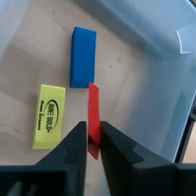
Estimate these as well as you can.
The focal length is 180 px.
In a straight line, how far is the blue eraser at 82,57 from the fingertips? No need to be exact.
6 cm, roughly.
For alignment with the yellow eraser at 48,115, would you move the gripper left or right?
Going by the photo, left.
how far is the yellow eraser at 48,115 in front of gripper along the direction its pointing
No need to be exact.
Approx. 3 cm.
